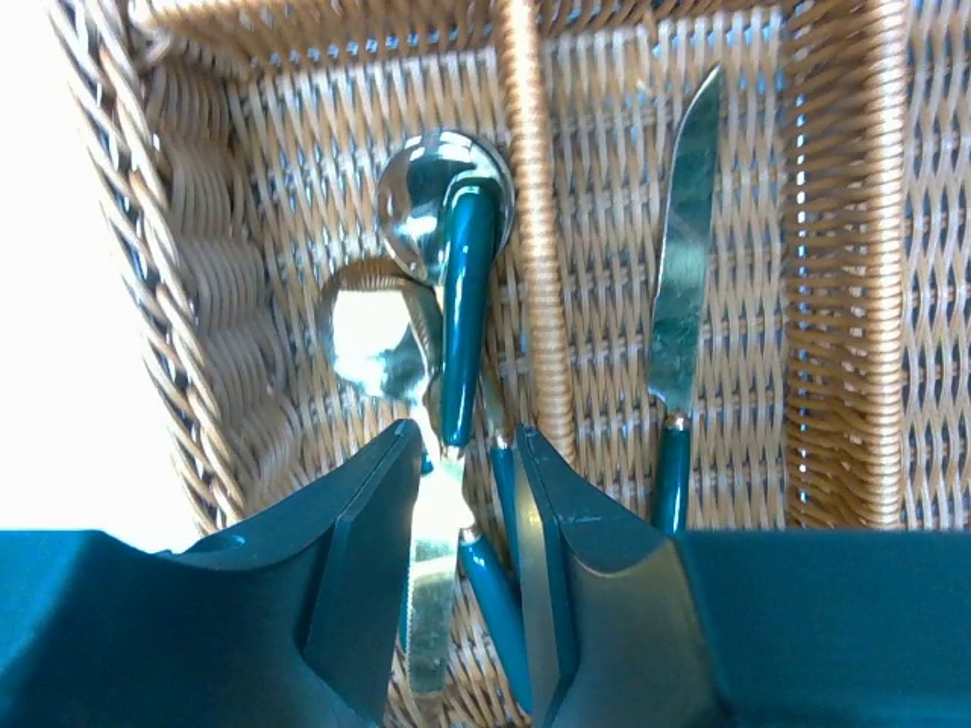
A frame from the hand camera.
the wicker tray at (245, 122) forward separation from fingertips along the tool axis - 4 inches
the green-handled utensil at (678, 299) distance from lens - 8 inches
fingertip-to-wicker tray at (245, 122) lateral offset - Left by 3 inches
the green-handled utensil at (678, 299) lateral side vs the fingertips - Right
